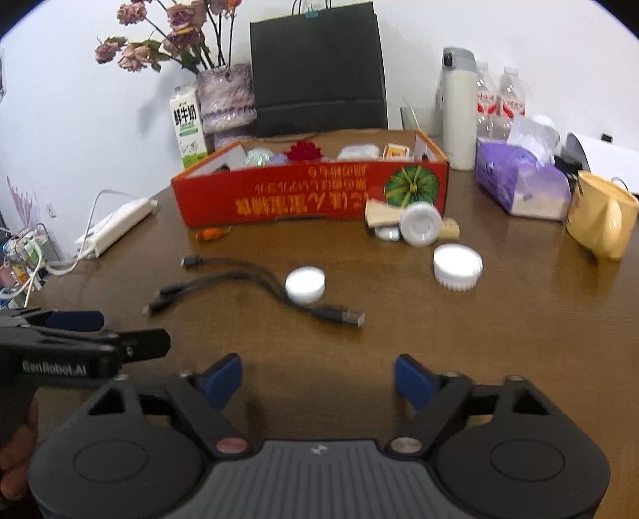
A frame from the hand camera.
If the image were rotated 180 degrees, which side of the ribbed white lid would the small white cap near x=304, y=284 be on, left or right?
right

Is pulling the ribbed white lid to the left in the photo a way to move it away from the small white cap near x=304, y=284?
no

